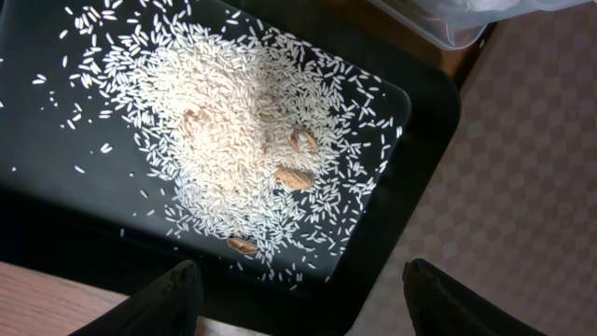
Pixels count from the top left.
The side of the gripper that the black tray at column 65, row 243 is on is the left.
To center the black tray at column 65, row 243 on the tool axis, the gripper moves 0.143 metres to the left and 0.049 metres down.
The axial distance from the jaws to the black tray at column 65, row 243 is 0.073 metres.
